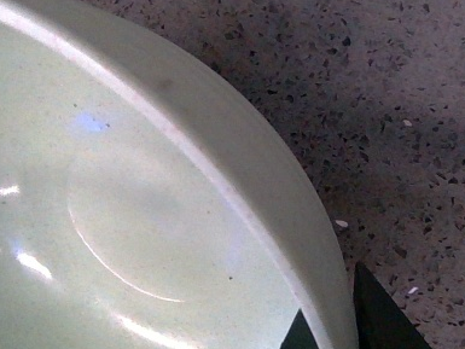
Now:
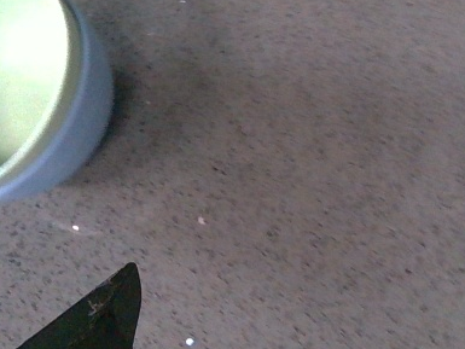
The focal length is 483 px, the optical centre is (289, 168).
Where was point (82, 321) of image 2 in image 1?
on the gripper
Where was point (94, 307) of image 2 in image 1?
on the gripper
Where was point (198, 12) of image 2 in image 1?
out of view
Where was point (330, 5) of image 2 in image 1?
out of view
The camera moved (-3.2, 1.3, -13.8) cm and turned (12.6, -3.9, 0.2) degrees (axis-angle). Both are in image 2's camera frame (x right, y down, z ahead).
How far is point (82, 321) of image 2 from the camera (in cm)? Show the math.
In image 1: it moves with the camera, so can't triangulate
Depth by eye ~ 7.9 cm
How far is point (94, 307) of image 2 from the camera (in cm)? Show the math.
In image 1: it moves with the camera, so can't triangulate
Depth by eye ~ 8.3 cm
